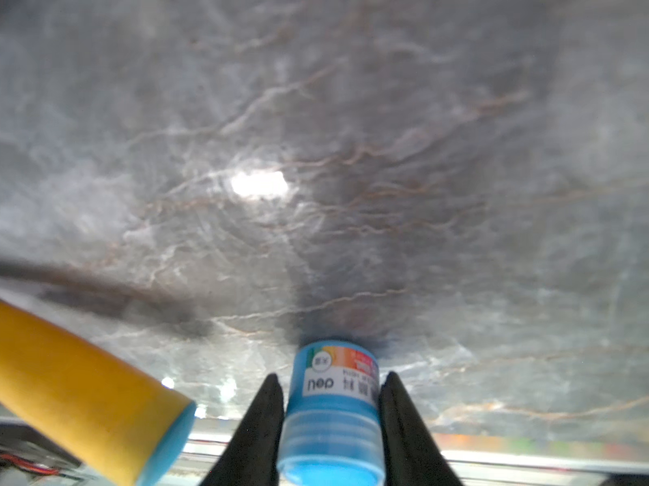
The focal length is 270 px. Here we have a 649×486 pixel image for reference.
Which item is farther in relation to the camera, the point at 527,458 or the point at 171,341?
the point at 527,458

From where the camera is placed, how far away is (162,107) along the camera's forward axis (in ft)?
0.188

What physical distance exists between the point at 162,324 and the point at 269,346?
4.4 cm

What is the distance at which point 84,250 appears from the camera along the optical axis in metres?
0.088

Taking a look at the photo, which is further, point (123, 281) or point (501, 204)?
point (123, 281)

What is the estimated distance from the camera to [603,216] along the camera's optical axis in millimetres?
60

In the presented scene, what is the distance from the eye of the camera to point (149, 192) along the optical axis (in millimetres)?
71

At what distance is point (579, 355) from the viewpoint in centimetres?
9.0

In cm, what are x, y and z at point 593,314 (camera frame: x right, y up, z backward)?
(7.7, -1.9, -7.8)

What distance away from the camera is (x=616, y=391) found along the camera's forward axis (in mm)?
100

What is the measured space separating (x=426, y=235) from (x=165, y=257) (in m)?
0.077

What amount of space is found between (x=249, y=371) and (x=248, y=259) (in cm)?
6.6

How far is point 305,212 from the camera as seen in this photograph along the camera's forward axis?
2.71 inches

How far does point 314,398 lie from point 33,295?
117 mm

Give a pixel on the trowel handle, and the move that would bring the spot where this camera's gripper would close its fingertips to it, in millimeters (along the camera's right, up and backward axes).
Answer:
(54, 375), offset (-82, 12, 13)

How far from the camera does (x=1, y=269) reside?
9.9cm

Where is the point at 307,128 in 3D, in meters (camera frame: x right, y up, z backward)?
(-0.003, 0.022, -0.056)
